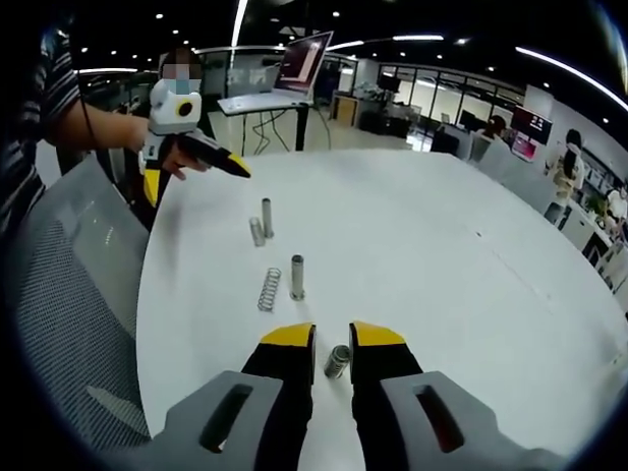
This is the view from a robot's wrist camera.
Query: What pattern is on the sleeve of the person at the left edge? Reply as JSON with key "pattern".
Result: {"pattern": "stripes"}
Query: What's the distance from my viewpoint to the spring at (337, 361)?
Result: 5.3 inches
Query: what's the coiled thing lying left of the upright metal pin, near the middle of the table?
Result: a metal spring
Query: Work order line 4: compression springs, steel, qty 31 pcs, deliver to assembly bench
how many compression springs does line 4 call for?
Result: Line 4 calls for 31 pcs.
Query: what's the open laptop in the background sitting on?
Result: The laptop is on a separate table behind the big white one.
